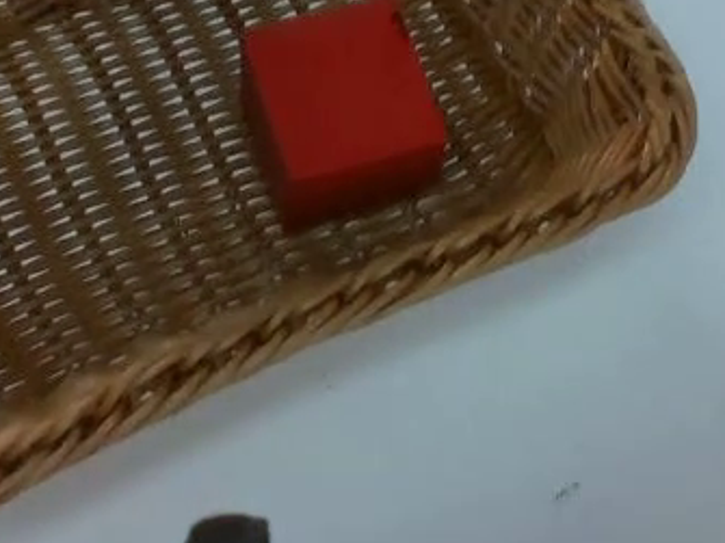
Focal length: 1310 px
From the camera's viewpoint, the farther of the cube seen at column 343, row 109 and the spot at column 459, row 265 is the cube seen at column 343, row 109.
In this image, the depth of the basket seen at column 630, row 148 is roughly 0.469m.
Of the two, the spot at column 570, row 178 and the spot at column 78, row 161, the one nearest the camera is the spot at column 570, row 178.
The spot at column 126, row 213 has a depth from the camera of 0.532m.
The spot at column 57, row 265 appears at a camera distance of 0.518m.
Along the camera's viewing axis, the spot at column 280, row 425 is 0.512m out.
